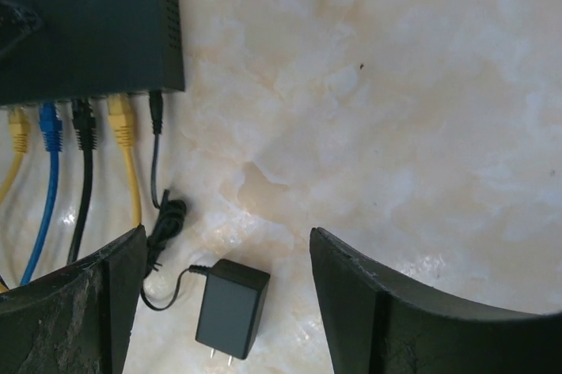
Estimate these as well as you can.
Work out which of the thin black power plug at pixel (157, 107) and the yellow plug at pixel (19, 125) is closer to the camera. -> thin black power plug
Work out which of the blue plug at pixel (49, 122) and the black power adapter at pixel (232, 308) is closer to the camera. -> black power adapter
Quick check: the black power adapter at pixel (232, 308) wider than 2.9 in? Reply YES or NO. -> NO
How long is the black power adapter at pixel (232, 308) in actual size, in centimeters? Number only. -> 5.3
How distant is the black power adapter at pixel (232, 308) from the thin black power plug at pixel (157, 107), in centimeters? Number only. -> 12.9
